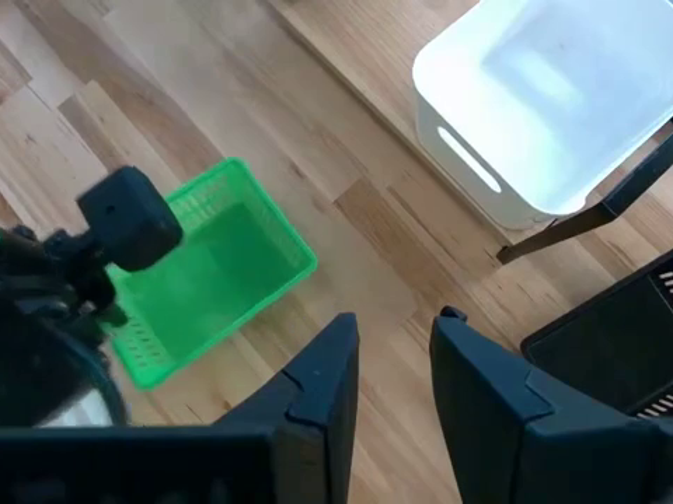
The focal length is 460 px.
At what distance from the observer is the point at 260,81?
43.2 centimetres

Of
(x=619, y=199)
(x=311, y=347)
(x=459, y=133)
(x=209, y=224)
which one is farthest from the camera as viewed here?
(x=209, y=224)

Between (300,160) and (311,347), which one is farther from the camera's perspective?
(300,160)

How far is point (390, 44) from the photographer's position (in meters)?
0.384

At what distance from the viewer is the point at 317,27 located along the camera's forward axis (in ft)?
1.307

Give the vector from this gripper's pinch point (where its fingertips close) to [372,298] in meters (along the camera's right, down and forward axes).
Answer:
(0.016, 0.021, 0.278)

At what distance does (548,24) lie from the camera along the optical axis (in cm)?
36.6

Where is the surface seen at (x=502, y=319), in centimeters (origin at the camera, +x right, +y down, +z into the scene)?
(13.9, 5.7, 37.6)

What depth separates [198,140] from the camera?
0.425 meters

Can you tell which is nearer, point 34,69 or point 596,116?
point 596,116

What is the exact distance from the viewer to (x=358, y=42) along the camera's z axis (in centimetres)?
38.9

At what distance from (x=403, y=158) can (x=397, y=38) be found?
0.331ft

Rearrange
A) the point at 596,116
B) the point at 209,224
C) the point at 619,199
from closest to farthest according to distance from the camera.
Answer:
the point at 619,199
the point at 596,116
the point at 209,224

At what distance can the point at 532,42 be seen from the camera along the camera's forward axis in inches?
14.40

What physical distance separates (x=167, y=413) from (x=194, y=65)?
1.045ft

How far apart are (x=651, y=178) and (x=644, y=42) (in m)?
0.200

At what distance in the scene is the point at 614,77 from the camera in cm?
35.4

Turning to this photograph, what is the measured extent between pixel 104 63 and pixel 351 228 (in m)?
0.292

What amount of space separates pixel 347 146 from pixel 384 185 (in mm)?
51

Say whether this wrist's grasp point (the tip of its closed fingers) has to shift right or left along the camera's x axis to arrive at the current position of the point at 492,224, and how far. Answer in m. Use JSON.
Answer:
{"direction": "right", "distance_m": 0.109}

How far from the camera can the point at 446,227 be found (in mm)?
393

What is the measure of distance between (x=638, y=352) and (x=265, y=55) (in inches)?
16.49

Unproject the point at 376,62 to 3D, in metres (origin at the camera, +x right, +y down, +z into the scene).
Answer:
(0.034, -0.161, 0.384)

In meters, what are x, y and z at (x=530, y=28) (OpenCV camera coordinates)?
(0.159, -0.184, 0.366)

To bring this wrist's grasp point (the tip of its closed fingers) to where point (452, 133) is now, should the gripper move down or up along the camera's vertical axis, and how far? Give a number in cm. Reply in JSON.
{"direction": "up", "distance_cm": 9.3}

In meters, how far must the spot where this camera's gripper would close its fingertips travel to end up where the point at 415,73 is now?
0.223

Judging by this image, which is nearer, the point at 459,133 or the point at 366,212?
the point at 459,133
